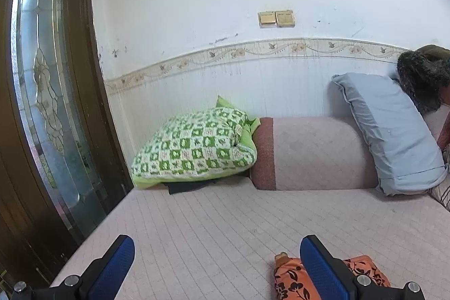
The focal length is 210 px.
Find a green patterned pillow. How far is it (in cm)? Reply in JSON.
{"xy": [210, 143], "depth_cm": 69.6}
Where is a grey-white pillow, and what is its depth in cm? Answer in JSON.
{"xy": [389, 133], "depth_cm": 53.8}
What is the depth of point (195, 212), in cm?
70.8
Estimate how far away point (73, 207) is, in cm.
91.8
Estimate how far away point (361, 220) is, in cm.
52.6
